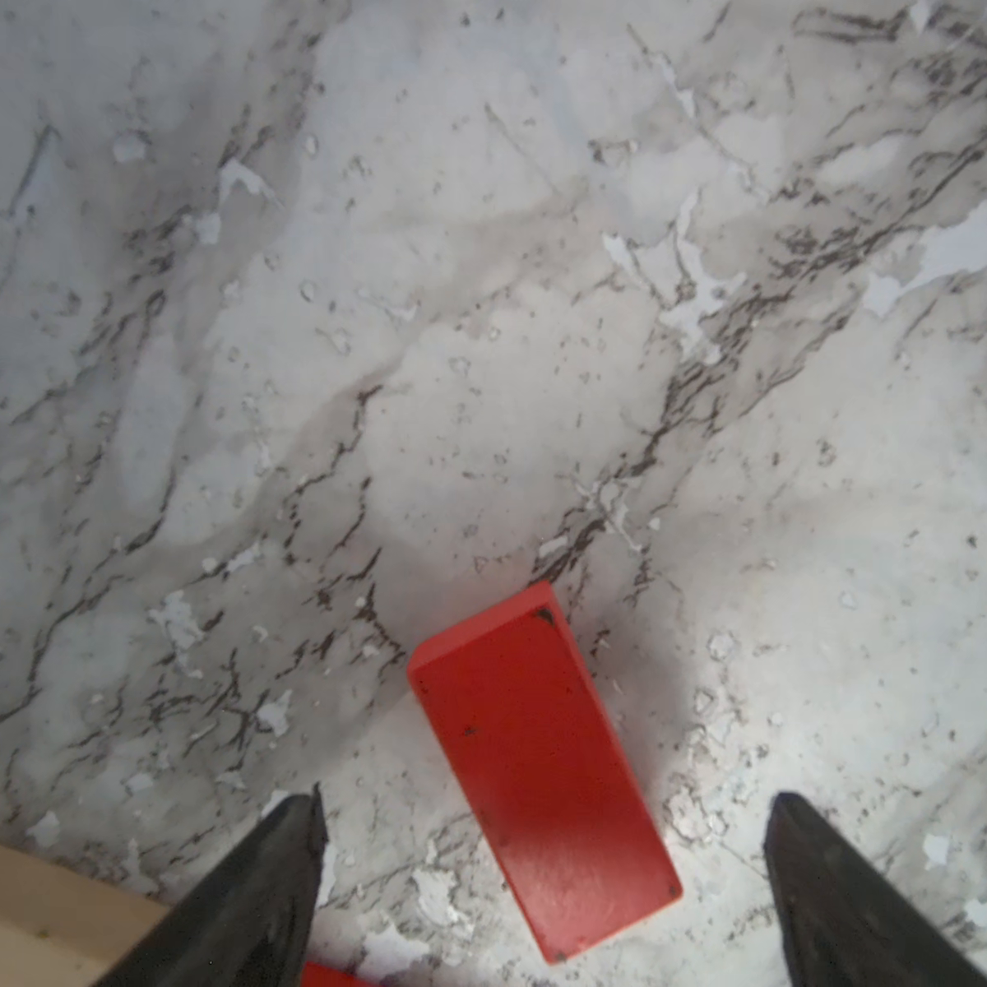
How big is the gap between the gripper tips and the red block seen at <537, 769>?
0.7 cm, roughly.

